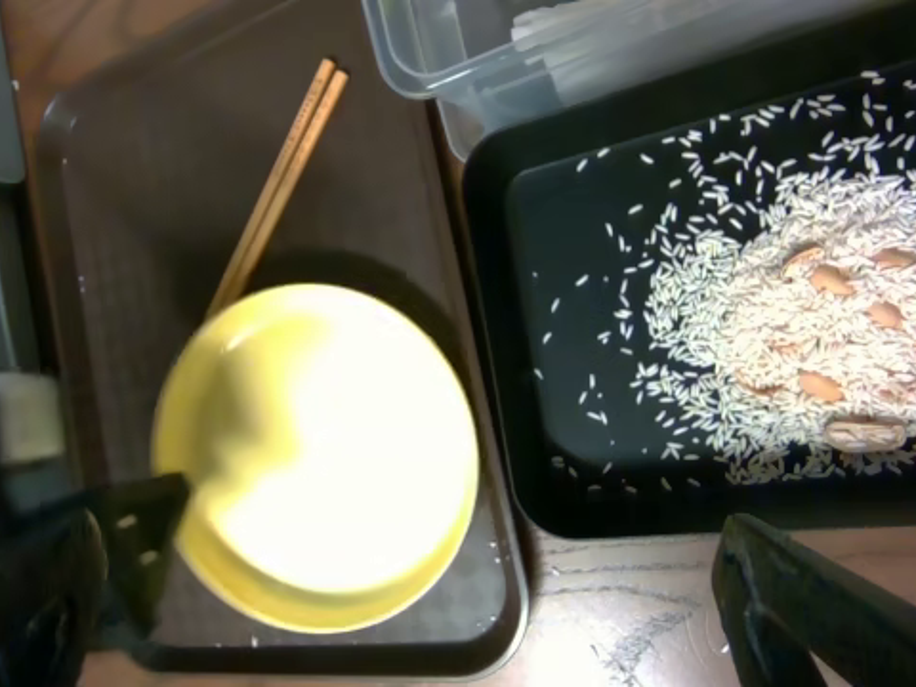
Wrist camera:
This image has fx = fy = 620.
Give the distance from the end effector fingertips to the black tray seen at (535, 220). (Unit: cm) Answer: 25.1 cm
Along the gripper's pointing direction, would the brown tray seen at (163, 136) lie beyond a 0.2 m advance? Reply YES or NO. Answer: YES
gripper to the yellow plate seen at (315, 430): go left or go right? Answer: Left
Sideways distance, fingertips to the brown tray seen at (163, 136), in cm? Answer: Left: 16.3 cm
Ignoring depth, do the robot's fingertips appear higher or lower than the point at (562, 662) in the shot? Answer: Higher
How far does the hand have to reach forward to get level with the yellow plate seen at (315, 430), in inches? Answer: 9.3 in
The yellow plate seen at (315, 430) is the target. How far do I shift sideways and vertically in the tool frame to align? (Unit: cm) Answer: Left: 5.1 cm / down: 12.8 cm
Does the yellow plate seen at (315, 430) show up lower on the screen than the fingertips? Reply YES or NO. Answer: NO
